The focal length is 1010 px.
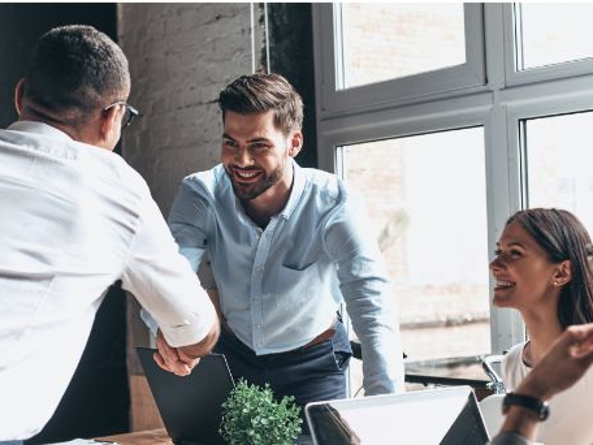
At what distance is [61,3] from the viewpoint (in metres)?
4.49

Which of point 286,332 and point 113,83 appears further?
point 286,332

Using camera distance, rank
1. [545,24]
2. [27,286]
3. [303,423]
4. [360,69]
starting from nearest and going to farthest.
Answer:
[27,286], [303,423], [545,24], [360,69]

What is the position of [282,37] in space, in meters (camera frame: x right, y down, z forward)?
(-0.05, -0.72, 3.94)

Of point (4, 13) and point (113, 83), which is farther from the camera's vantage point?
point (4, 13)

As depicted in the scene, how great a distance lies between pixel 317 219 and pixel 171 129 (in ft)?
5.04

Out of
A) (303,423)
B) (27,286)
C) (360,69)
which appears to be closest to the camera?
(27,286)

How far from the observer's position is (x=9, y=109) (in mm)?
4381

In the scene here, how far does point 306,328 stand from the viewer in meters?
2.93

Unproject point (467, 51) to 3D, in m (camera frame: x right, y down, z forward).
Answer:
(0.57, -0.57, 3.37)

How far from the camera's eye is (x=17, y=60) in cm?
442

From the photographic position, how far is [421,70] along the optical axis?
3.61 meters

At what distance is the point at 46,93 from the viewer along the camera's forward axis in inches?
77.8

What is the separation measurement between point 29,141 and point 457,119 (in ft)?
6.22

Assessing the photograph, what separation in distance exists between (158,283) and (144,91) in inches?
104

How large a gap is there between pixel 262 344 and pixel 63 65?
3.89ft

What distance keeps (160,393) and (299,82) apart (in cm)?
185

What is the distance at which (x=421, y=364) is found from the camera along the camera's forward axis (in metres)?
3.64

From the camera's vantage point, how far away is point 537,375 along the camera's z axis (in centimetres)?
142

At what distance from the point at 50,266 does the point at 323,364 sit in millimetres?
1242

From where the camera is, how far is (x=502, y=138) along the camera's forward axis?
3.25 m

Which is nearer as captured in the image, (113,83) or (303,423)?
(113,83)

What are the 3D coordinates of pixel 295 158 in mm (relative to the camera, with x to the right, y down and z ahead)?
(-2, -253, 3965)
